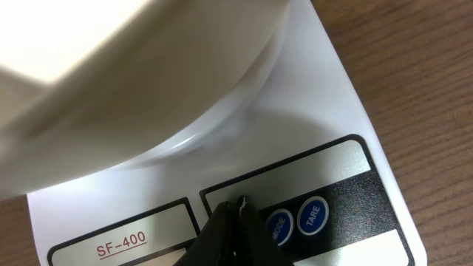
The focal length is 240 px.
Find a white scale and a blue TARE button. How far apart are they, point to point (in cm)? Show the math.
White scale: at (122, 216), depth ≈ 10.0 cm
Blue TARE button: at (312, 215), depth ≈ 9.1 cm
Gap in the image plane ≈ 7.7 cm
Depth gap = 10.0 - 9.1 = 0.9 cm
Straight-line distance = sqrt(gap in the image plane^2 + depth gap^2) = sqrt(7.7^2 + 0.9^2) = 7.8 cm
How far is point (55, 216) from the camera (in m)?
0.10
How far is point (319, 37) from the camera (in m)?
0.10
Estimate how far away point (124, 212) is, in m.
0.10
